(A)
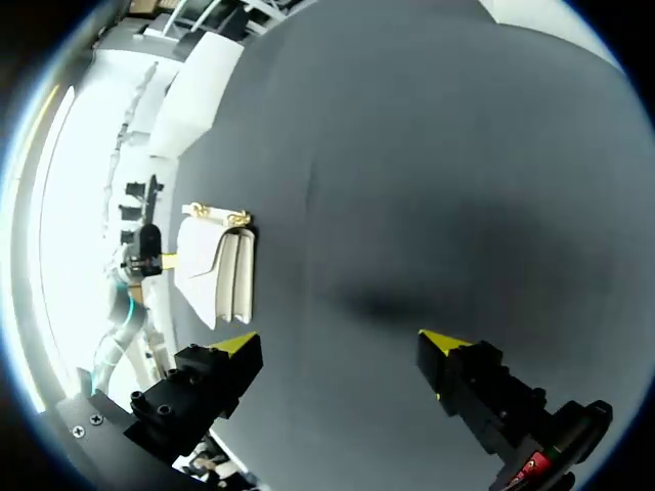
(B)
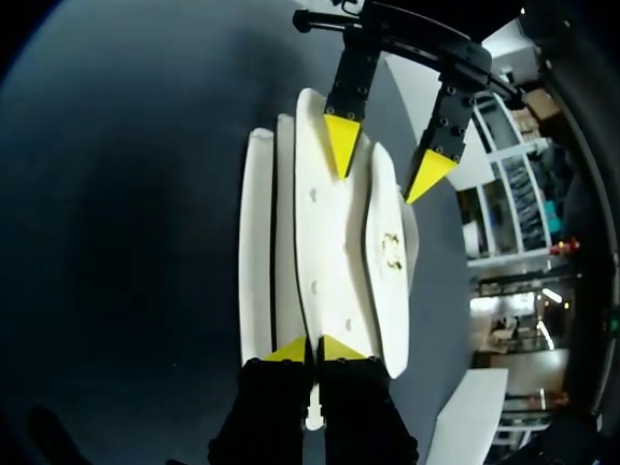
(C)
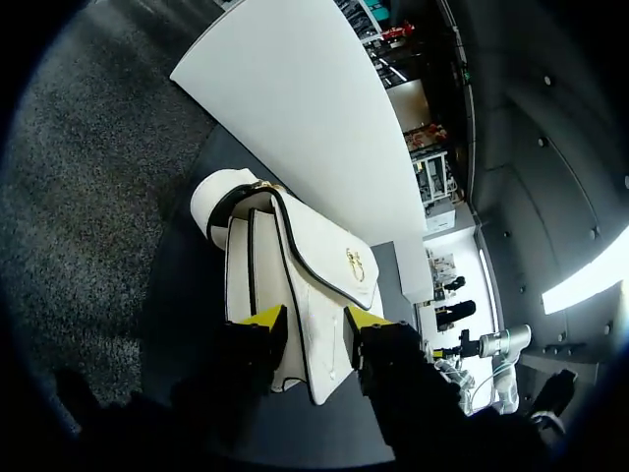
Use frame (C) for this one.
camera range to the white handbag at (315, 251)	122 mm.
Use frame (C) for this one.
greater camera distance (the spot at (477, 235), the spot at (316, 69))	The spot at (477, 235).
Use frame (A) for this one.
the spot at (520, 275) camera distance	112 mm.
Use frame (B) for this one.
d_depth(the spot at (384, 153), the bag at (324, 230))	63 mm.
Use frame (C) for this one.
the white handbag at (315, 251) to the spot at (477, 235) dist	6009 mm.
